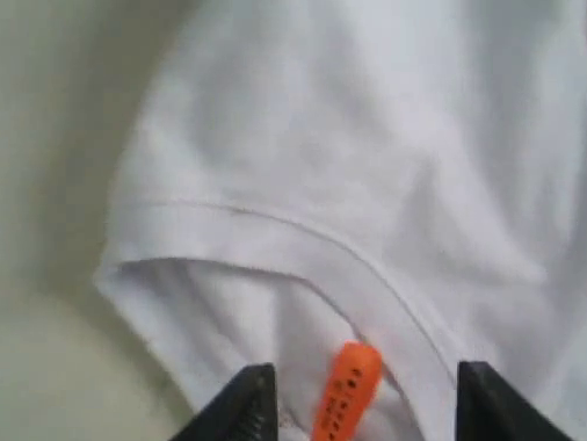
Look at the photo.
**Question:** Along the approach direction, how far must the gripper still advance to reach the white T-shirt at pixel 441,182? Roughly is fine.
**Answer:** approx. 9cm

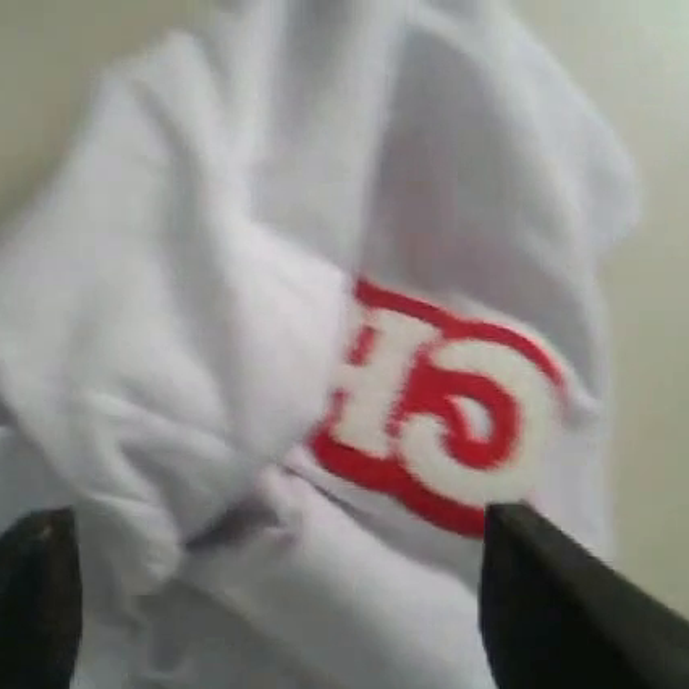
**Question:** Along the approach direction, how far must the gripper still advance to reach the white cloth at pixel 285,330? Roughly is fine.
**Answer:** approx. 16cm

